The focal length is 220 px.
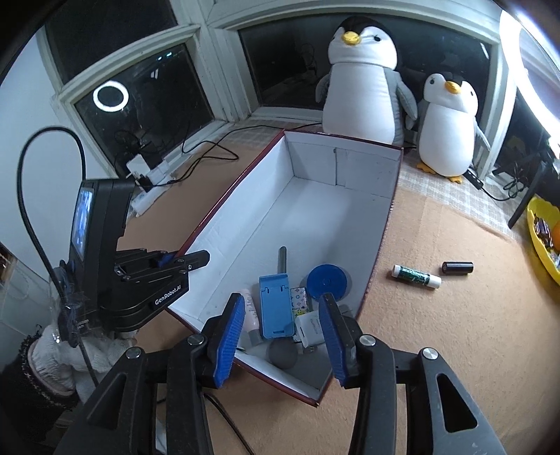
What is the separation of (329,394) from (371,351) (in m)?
0.181

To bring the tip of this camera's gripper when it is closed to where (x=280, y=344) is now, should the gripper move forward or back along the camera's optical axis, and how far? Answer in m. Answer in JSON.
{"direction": "forward", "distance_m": 0.100}

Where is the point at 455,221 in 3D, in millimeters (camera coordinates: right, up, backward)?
(292, 36, -273)

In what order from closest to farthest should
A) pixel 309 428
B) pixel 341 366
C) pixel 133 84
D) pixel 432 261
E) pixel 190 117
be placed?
1. pixel 341 366
2. pixel 309 428
3. pixel 432 261
4. pixel 133 84
5. pixel 190 117

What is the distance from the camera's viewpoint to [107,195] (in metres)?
0.095

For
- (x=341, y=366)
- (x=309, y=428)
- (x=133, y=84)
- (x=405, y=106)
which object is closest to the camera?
(x=341, y=366)

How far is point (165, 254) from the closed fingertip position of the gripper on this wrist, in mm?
149

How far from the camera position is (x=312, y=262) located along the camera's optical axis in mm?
289

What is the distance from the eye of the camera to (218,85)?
509 millimetres

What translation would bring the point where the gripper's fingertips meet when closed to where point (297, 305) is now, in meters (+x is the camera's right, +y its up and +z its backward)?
(0.018, -0.038, -0.120)

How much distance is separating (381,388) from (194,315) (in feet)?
0.868

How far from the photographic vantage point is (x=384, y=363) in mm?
61

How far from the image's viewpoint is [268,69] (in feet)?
1.571

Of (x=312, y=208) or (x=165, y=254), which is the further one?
(x=312, y=208)

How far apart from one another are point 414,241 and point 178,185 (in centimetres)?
50.3

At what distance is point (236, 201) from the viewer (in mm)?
272

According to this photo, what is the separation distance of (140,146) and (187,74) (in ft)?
0.914

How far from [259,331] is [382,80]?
0.435 metres

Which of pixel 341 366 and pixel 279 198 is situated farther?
pixel 279 198

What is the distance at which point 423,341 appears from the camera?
199 mm

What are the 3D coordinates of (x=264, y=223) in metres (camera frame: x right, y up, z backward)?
(-0.025, 0.031, -0.342)

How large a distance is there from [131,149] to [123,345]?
1.589ft

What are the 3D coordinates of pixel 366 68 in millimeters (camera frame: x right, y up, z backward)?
(147, 298, -258)

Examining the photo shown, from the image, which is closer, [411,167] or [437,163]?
[437,163]

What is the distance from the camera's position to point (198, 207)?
40.5cm

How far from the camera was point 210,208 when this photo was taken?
396 mm

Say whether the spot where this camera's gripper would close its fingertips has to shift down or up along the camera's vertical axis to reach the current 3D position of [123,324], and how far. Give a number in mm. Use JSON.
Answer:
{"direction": "down", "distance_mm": 19}
